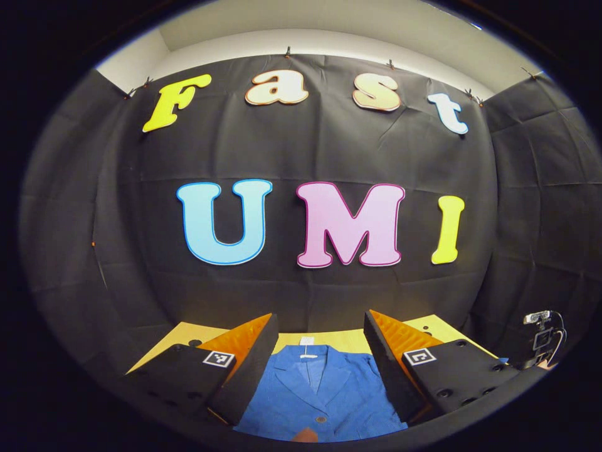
Kindly provide the distance between point (353, 351) and the yellow wooden table located at (343, 340). Report lengths in millimeters. Roughly is fine.
75
Am I right that point (352, 339) is closer to the camera than point (206, 353), or not?
no
is the yellow wooden table located at (343, 340) closer than 300 mm to the camera
no
How much distance lies between point (206, 353) and point (459, 169), point to point (millimeters)? Roughly is fine.
970
Quick one: depth of point (353, 351) (millimeters)? Roughly is fine.
527
